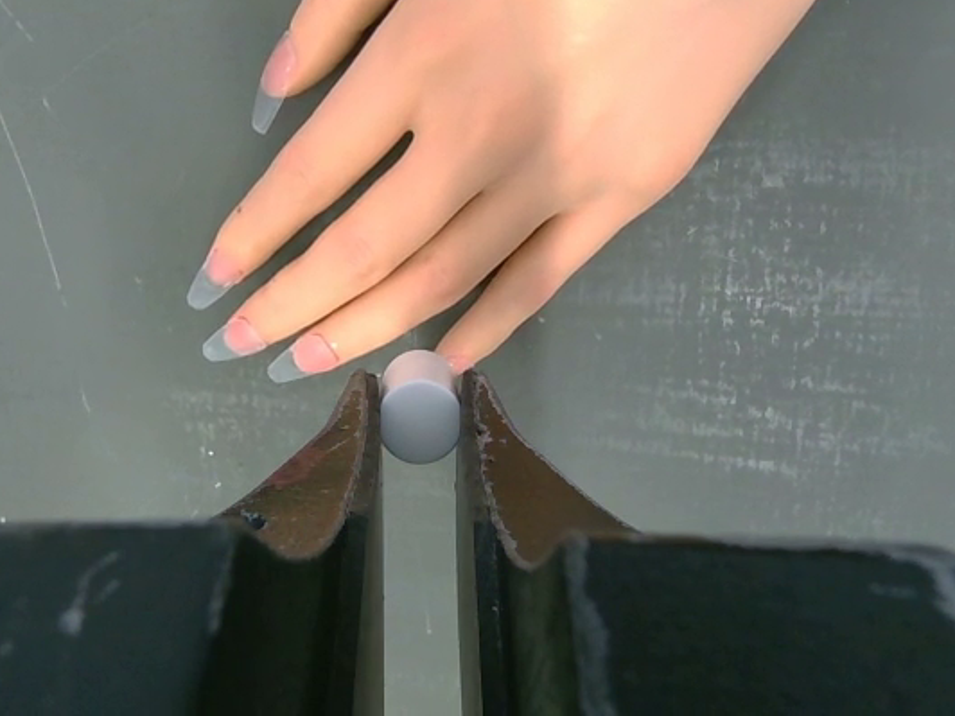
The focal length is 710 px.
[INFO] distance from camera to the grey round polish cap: 0.13 m.
